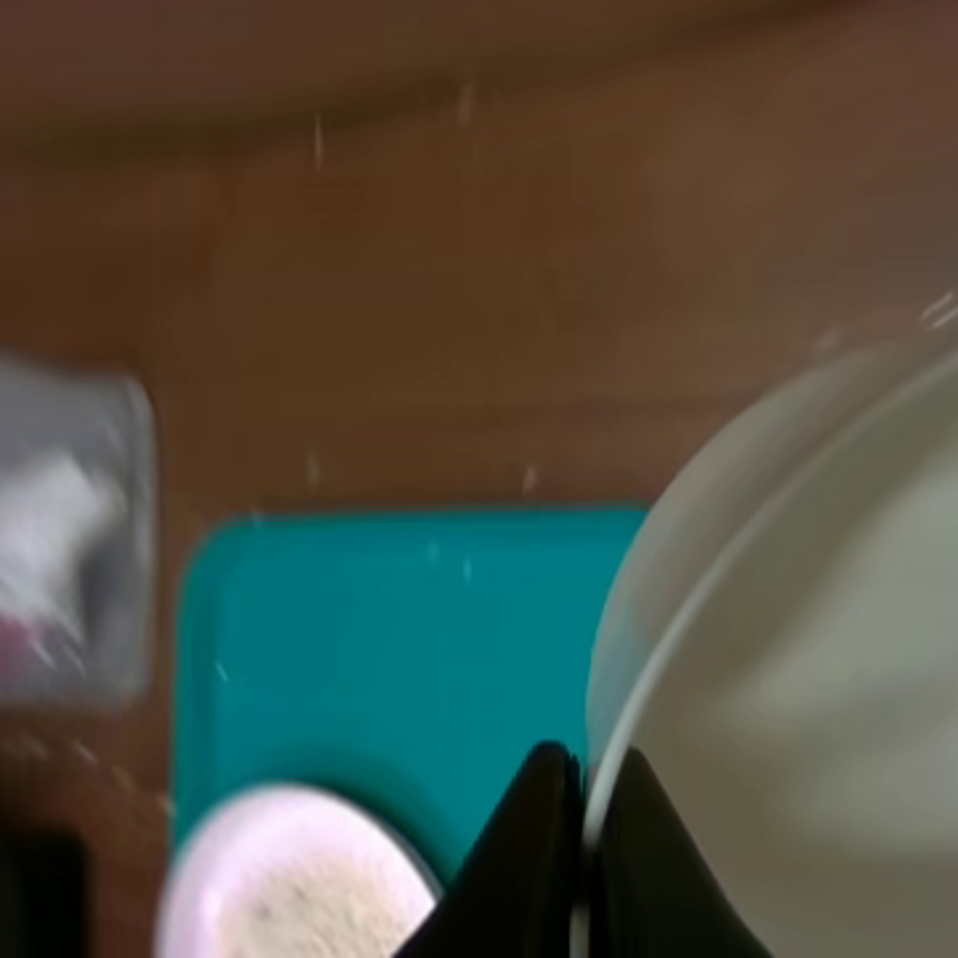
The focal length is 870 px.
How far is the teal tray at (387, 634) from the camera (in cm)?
40.5
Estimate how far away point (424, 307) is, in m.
0.427
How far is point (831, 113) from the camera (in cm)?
34.8
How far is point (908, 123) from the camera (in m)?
0.335
